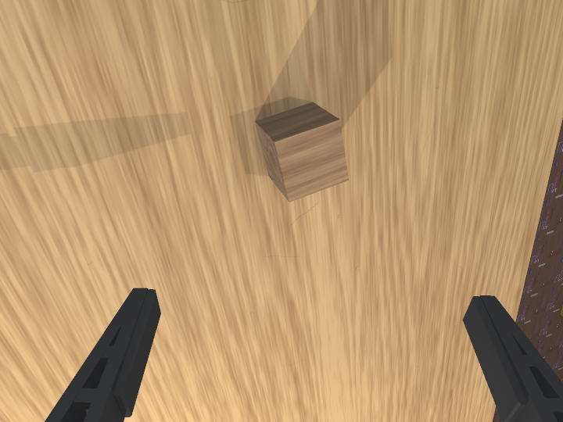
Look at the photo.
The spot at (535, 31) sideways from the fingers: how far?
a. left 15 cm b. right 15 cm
b
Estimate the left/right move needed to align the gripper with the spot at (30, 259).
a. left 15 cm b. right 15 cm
a
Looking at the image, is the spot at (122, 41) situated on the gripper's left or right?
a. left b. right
a
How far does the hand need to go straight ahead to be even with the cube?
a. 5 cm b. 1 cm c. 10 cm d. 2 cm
c
